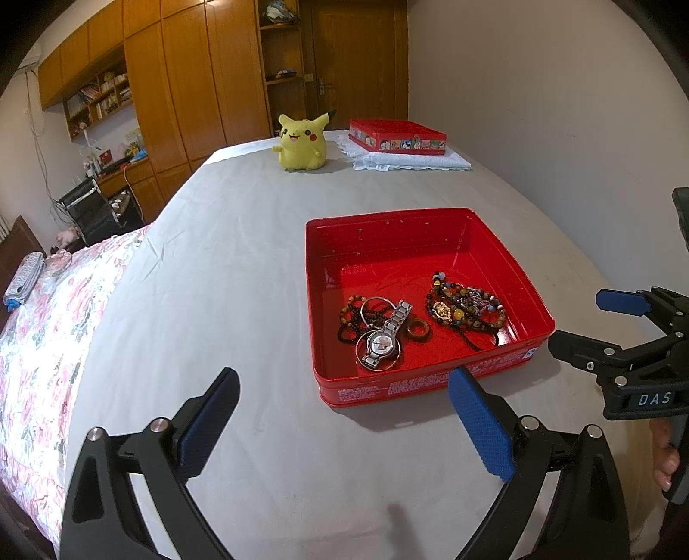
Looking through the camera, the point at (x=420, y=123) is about 81 in away.
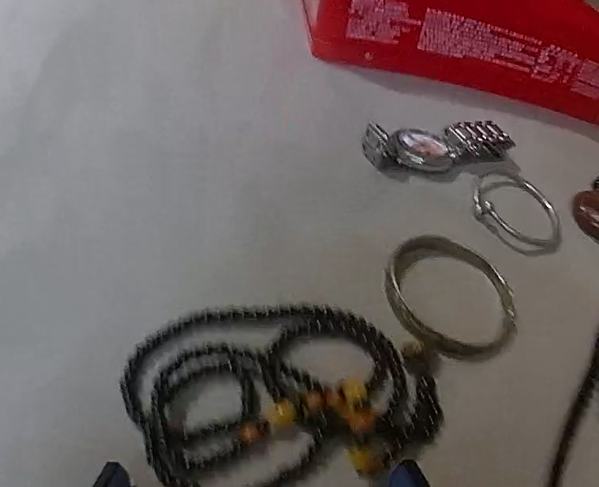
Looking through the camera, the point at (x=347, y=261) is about 7 in away.
